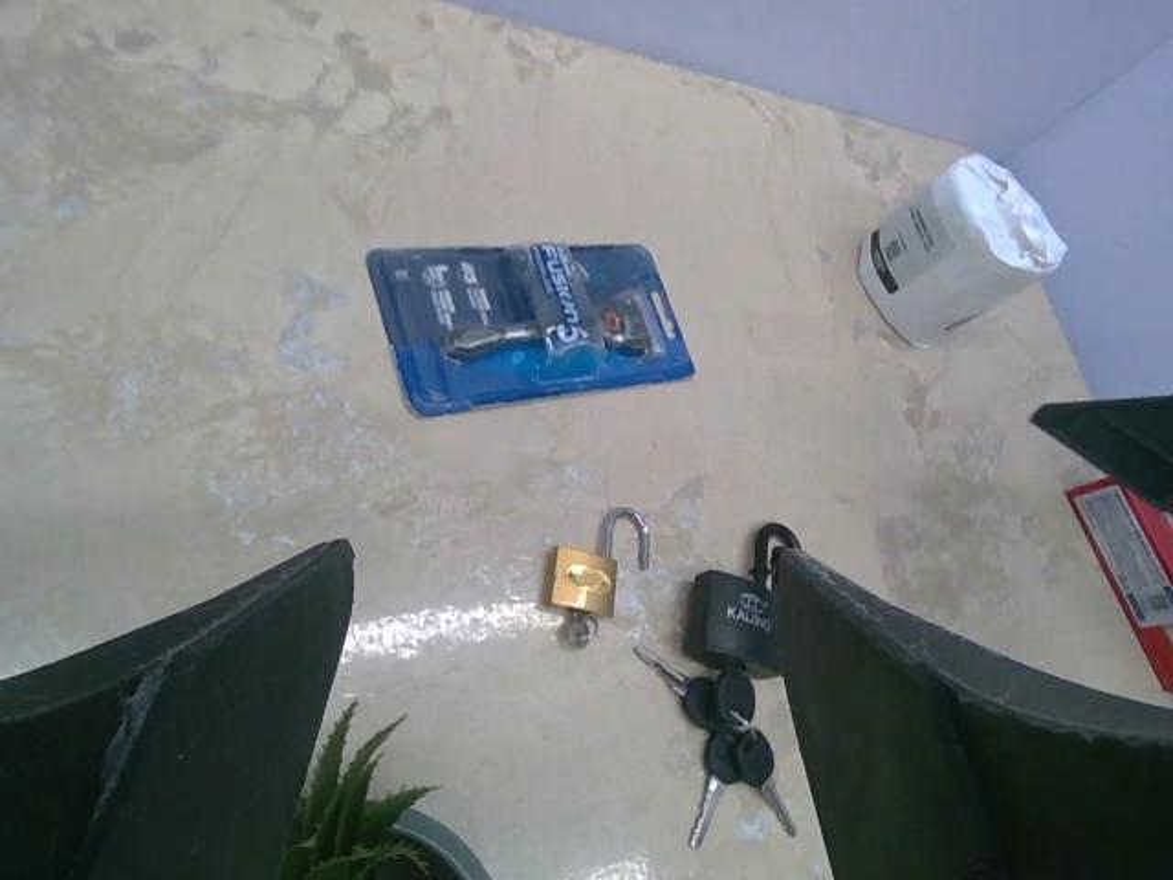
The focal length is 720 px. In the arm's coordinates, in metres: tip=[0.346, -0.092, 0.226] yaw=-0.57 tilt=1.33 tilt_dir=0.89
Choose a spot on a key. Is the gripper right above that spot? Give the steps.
Key: at (723, 743)
Where the gripper would land: (373, 690)
Gap right in the image ≈ 0.184 m
Gap up in the image ≈ -0.017 m
Image right, in the arm's axes = (cos(yaw), sin(yaw)) = (cos(-0.57), sin(-0.57)) = (0.842, -0.540)
Image up, in the arm's axes = (-sin(yaw), cos(yaw)) = (0.540, 0.842)
Move = gap right · image right + gap up · image up = 0.184 · (0.842, -0.540) + (-0.017) · (0.540, 0.842) = (0.146, -0.114) m
Target = tip + move = (0.346, -0.092) + (0.146, -0.114) = (0.492, -0.206) m
Distance to move = √(0.146² + (-0.114)²) = 0.185 m
Lined up (within 0.02 m)? 0.185 ≥ 0.02, so no
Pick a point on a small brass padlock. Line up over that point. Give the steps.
Small brass padlock: at (583, 576)
Where the gripper would land: (373, 690)
Gap right in the image ≈ 0.098 m
Gap up in the image ≈ 0.063 m
Image right, in the arm's axes = (cos(yaw), sin(yaw)) = (cos(-0.57), sin(-0.57)) = (0.842, -0.540)
Image up, in the arm's axes = (-sin(yaw), cos(yaw)) = (0.540, 0.842)
Move = gap right · image right + gap up · image up = 0.098 · (0.842, -0.540) + 0.063 · (0.540, 0.842) = (0.117, 0.000) m
Target = tip + move = (0.346, -0.092) + (0.117, 0.000) = (0.463, -0.092) m
Distance to move = √(0.117² + 0.000²) = 0.117 m
Lined up before moving (within 0.02 m)? 0.117 ≥ 0.02, so no
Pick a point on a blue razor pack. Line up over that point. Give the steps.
Blue razor pack: at (490, 325)
Where the gripper would land: (373, 690)
Gap right in the image ≈ 0.035 m
Gap up in the image ≈ 0.199 m
Image right, in the arm's axes = (cos(yaw), sin(yaw)) = (cos(-0.57), sin(-0.57)) = (0.842, -0.540)
Image up, in the arm's axes = (-sin(yaw), cos(yaw)) = (0.540, 0.842)
Move = gap right · image right + gap up · image up = 0.035 · (0.842, -0.540) + 0.199 · (0.540, 0.842) = (0.137, 0.149) m
Target = tip + move = (0.346, -0.092) + (0.137, 0.149) = (0.483, 0.057) m
Distance to move = √(0.137² + 0.149²) = 0.202 m
Lined up before moving (within 0.02 m)? 0.202 ≥ 0.02, so no
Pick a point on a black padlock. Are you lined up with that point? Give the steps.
Black padlock: at (730, 609)
Where the gripper would land: (373, 690)
Gap right in the image ≈ 0.180 m
Gap up in the image ≈ 0.050 m
Image right, in the arm's axes = (cos(yaw), sin(yaw)) = (cos(-0.57), sin(-0.57)) = (0.842, -0.540)
Image up, in the arm's axes = (-sin(yaw), cos(yaw)) = (0.540, 0.842)
Move = gap right · image right + gap up · image up = 0.180 · (0.842, -0.540) + 0.050 · (0.540, 0.842) = (0.179, -0.055) m
Target = tip + move = (0.346, -0.092) + (0.179, -0.055) = (0.525, -0.147) m
Distance to move = √(0.179² + (-0.055)²) = 0.187 m
Lined up (within 0.02 m)? 0.187 ≥ 0.02, so no
